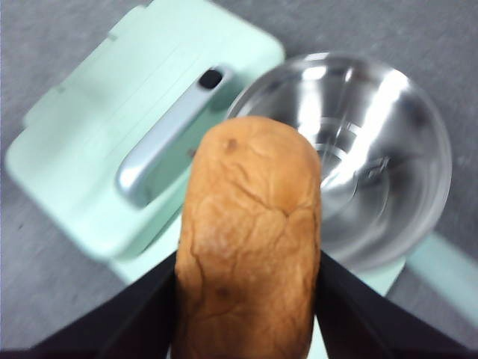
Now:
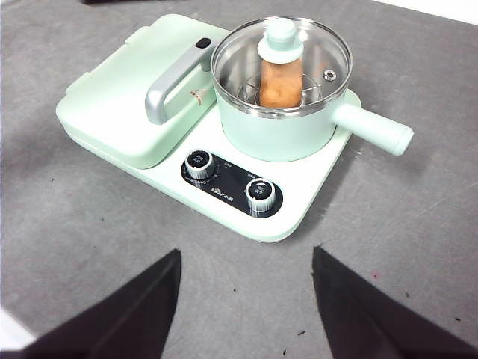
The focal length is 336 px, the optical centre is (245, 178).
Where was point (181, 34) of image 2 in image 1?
[187, 31]
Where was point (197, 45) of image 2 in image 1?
[201, 81]
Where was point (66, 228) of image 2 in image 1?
[34, 303]
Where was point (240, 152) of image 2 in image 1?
hidden
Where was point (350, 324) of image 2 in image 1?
on the gripper
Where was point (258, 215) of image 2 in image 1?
out of view
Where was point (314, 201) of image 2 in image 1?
hidden
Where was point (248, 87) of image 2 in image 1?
hidden
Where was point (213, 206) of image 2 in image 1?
hidden
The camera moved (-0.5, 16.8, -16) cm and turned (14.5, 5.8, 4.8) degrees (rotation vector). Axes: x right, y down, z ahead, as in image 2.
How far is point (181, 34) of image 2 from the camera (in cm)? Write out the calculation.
Same point in image 1: (187, 31)
Lens distortion: small
Corrected for the turn = (187, 31) rotated by (-14.5, -5.8, -4.8) degrees = (148, 128)
Disparity in y = 128 - 34 = 94 px
Pixels from centre = 128 - 178 = -50 px
Depth = (focal length × move down - pixels from centre × move ahead) / disparity = (336 × 16.8 - (-50) × (-16)) / 94 = (5644.8 - 800) / 94 = 4844.8 / 94 = 51.5 cm
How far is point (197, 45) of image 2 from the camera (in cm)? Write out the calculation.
Same point in image 1: (201, 81)
Lens distortion: small
Corrected for the turn = (201, 81) rotated by (-14.5, -5.8, -4.8) degrees = (164, 173)
Disparity in y = 173 - 45 = 128 px
Pixels from centre = 173 - 178 = -5 px
Depth = (focal length × move down - pixels from centre × move ahead) / disparity = (336 × 16.8 - (-5) × (-16)) / 128 = (5644.8 - 80) / 128 = 5564.8 / 128 = 43.5 cm
